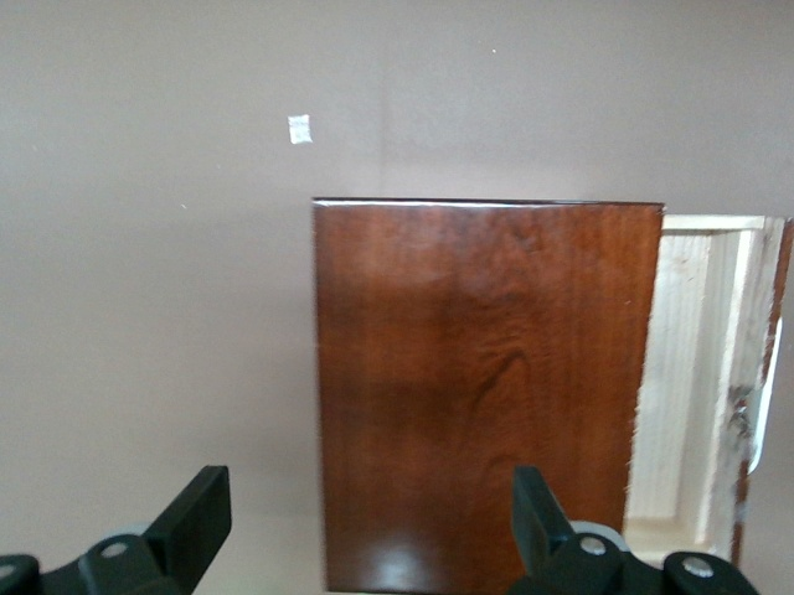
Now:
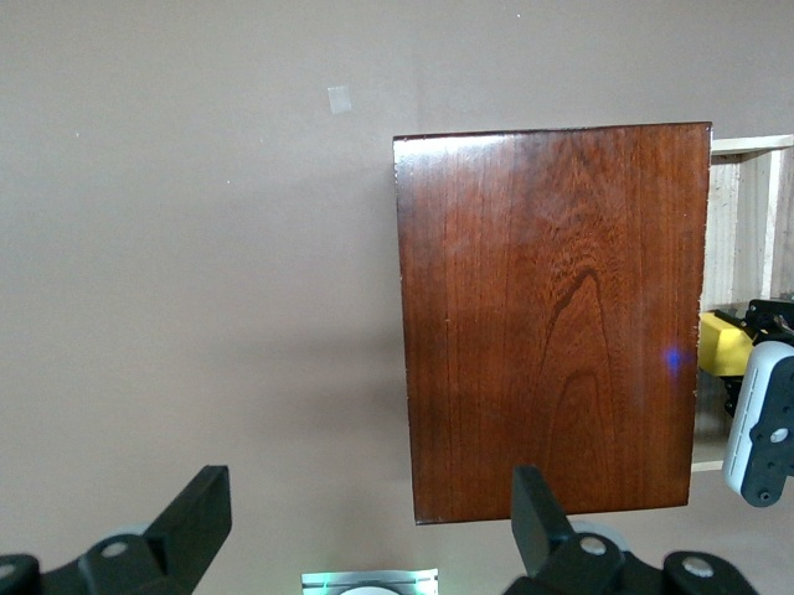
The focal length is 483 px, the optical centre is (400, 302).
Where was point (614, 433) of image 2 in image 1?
hidden
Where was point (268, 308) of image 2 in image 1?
[220, 336]
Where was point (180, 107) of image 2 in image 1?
[138, 128]
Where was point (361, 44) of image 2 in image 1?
[325, 72]
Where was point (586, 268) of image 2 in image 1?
[515, 350]
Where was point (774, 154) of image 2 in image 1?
[744, 234]
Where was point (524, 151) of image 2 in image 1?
[453, 222]
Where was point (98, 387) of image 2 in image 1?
[51, 400]
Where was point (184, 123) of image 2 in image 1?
[141, 144]
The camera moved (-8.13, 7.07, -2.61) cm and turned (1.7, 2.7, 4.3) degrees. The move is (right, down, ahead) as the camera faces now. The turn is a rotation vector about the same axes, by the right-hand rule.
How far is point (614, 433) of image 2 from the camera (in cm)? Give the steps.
Match in image 1: hidden, so can't triangulate
Depth ≈ 42.9 cm
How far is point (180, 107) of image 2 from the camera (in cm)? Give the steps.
Match in image 1: (138, 128)
Lens distortion: small
Corrected for the turn = (138, 128) rotated by (-1.7, -2.7, -4.3) degrees = (98, 161)
Shift in x = 98 − 180 = -82 px
Pixels from centre = 98 − 400 = -302 px
Depth = (focal length × move right − pixels from centre × move ahead) / shift = (483 × (-8.13) − (-302) × (-2.61)) / (-82) = (-3926.79 − 788.22) / (-82) = -4715.01 / (-82) = 57.5 cm
